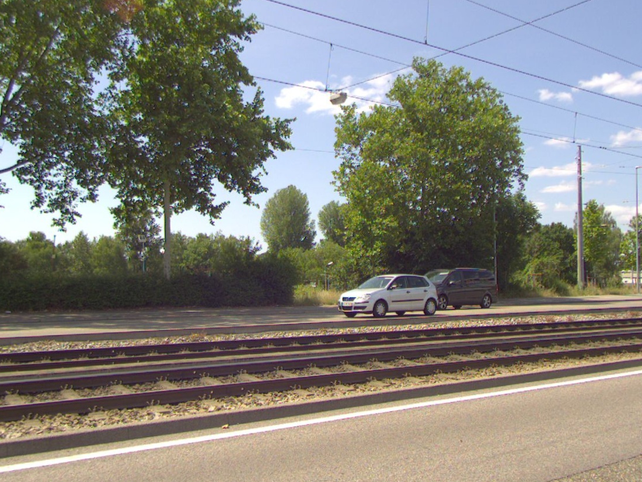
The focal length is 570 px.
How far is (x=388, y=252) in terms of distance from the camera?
40.3 meters

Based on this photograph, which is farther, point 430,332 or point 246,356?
point 430,332

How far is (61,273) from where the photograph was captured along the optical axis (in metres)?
24.0

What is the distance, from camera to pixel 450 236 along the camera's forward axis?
124 ft

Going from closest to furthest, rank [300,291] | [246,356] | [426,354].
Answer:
[246,356]
[426,354]
[300,291]

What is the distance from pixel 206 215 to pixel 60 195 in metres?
8.09

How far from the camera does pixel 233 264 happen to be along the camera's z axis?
29.3 metres

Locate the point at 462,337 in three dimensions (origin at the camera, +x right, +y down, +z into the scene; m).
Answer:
(3.05, 2.04, 12.84)

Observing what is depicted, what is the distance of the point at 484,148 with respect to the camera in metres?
35.3

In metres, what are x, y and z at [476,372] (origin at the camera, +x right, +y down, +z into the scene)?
(2.18, 1.79, 8.33)

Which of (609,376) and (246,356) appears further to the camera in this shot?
(246,356)

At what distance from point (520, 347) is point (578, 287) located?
4167 centimetres

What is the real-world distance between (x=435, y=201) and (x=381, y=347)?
26.7 m

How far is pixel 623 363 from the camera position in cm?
964

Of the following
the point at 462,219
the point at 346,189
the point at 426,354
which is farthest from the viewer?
the point at 462,219

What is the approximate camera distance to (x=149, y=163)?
1067 inches

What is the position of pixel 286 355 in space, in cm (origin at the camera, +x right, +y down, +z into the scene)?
(-58, 182, 941)

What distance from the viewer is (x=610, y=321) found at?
18163mm

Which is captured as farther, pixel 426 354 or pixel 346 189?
pixel 346 189

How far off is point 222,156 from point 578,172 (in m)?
36.4

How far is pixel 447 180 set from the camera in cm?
3413

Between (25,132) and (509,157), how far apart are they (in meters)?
26.4

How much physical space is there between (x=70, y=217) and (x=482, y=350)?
19937mm
